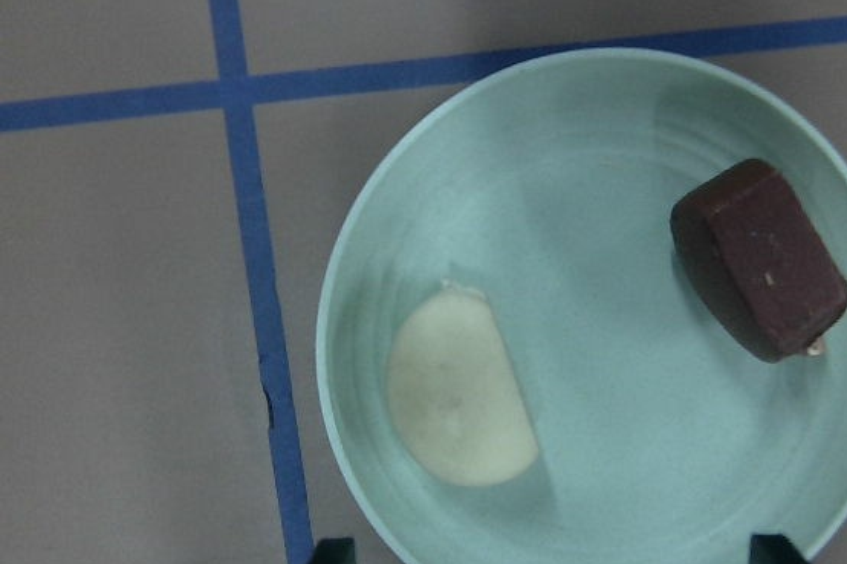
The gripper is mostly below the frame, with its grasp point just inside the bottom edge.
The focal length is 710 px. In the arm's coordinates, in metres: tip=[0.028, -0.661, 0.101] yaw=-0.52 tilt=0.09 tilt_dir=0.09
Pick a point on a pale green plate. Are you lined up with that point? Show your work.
Pale green plate: at (531, 191)
Where the gripper would land: (517, 477)
Error right in the picture ≈ 0.009 m
Error up in the picture ≈ 0.093 m
Picture right, in the arm's axes = (cos(yaw), sin(yaw)) = (cos(-0.52), sin(-0.52)) = (0.868, -0.497)
Picture up, in the arm's axes = (-sin(yaw), cos(yaw)) = (0.497, 0.868)
Move = error right · picture right + error up · picture up = 0.009 · (0.868, -0.497) + 0.093 · (0.497, 0.868) = (0.054, 0.076) m
New position = tip + move = (0.028, -0.661) + (0.054, 0.076) = (0.082, -0.585) m
Length of the move = √(0.054² + 0.076²) = 0.093 m
Lined up (within 0.02 m)? 0.093 ≥ 0.02, so no
